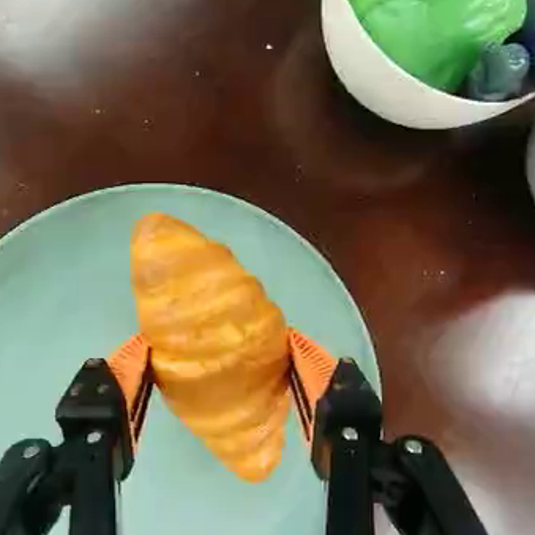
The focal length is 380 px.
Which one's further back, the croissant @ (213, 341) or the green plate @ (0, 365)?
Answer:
The green plate is deeper.
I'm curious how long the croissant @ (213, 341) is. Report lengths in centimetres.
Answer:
I'd guess 13.6 centimetres.
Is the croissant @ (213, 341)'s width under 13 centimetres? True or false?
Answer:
true
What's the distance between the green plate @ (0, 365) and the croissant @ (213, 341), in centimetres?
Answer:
Somewhere around 13.1 centimetres.
